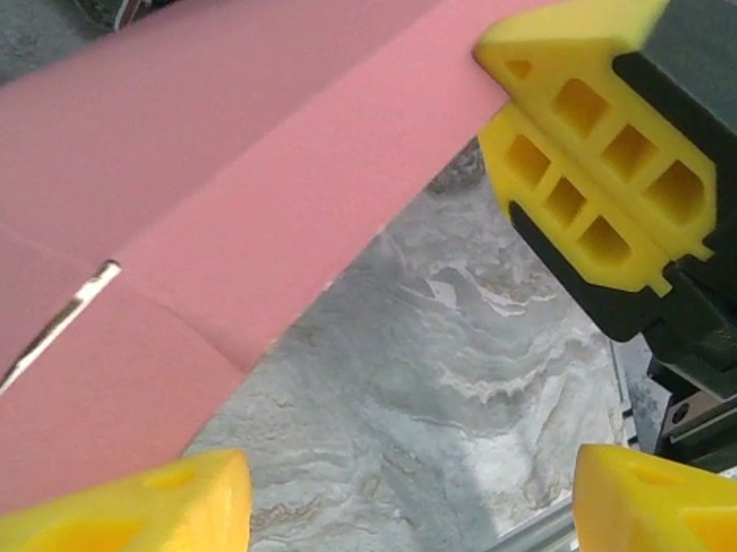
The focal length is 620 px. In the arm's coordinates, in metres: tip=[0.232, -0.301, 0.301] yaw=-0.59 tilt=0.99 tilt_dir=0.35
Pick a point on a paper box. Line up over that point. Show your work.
Paper box: pixel (120, 223)
Going straight down, the gripper lands at: (14, 448)
Gap right in the picture ≈ -0.041 m (measured parallel to the ground, though from here the point appears right of the landing spot)
Gap up in the picture ≈ 0.035 m
Picture right, in the arm's axes = (cos(yaw), sin(yaw)) = (cos(-0.59), sin(-0.59)) = (0.831, -0.556)
Picture up, in the arm's axes = (-sin(yaw), cos(yaw)) = (0.556, 0.831)
Move = gap right × picture right + gap up × picture up = -0.041 × (0.831, -0.556) + 0.035 × (0.556, 0.831) = (-0.015, 0.052) m
Goal = tip + move = (0.232, -0.301) + (-0.015, 0.052) = (0.217, -0.249) m
Length of the move = √((-0.015)² + 0.052²) = 0.054 m
Lined up already (within 0.02 m)? 0.054 ≥ 0.02, so no
